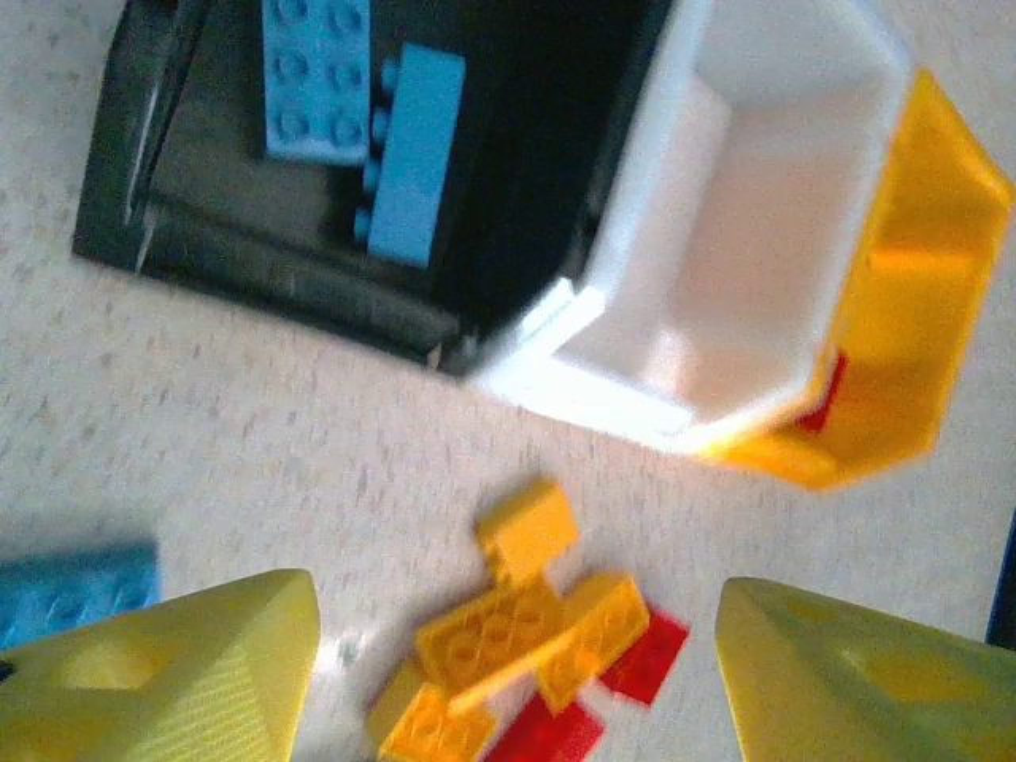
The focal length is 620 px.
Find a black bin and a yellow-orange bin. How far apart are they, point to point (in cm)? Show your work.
Black bin: at (208, 238), depth ≈ 15.9 cm
Yellow-orange bin: at (907, 318), depth ≈ 32.9 cm
Offset in the image plane ≈ 29.2 cm
Depth offset = 32.9 − 15.9 = 17.0 cm
Distance = √(offset in the image plane² + depth offset²) = √(29.2² + 17.0²) = 33.8 cm
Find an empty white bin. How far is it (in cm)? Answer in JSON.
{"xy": [762, 238], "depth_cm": 26.9}
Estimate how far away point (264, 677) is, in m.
0.08
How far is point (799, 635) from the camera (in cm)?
7.0
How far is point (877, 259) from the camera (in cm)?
34.6
